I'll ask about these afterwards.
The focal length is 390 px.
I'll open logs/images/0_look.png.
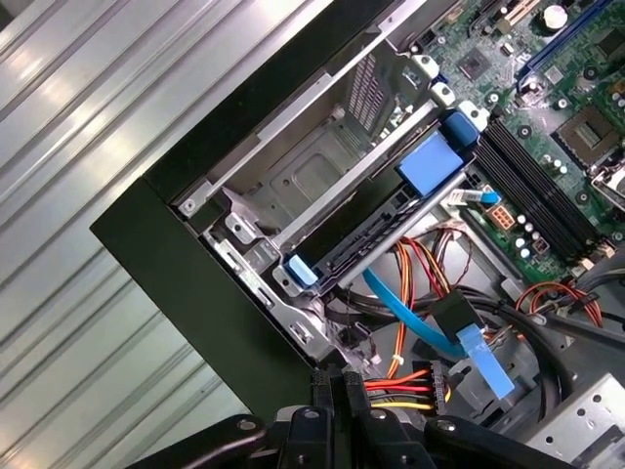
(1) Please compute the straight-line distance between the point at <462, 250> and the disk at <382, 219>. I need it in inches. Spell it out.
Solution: Seven inches
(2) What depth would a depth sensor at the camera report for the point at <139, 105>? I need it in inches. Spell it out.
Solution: Fourteen inches
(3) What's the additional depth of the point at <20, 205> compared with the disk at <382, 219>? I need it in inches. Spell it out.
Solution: Six inches
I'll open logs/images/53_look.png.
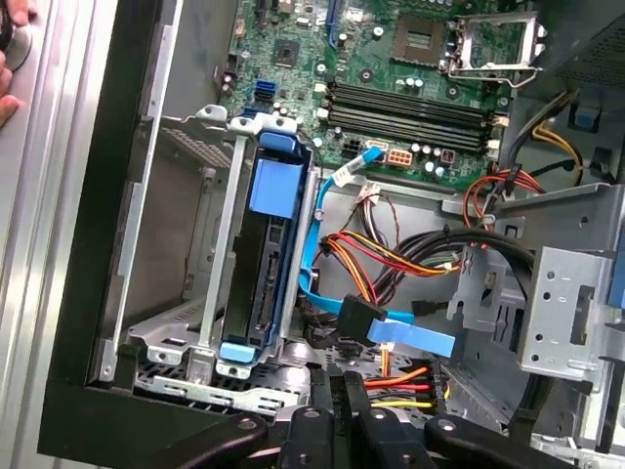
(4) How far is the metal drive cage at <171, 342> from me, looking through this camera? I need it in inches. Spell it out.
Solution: Eight inches
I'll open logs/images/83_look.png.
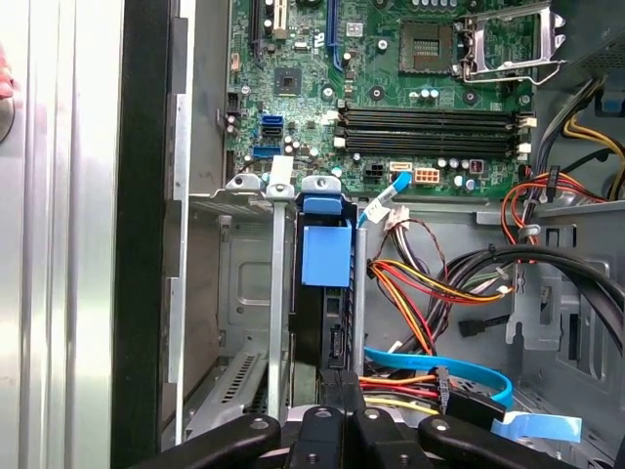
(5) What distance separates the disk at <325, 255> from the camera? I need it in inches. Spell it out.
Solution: Seven inches
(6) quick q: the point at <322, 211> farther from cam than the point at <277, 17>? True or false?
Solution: False
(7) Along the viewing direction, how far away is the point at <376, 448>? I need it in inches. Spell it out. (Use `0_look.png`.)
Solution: Three inches
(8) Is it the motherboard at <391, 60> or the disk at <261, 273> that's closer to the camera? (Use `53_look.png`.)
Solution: The disk
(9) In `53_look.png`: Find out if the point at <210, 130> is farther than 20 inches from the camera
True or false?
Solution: False
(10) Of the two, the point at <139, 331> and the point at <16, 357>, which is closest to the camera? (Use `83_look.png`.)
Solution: The point at <139, 331>
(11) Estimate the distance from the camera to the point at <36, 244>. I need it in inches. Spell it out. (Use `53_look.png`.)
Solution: Fourteen inches
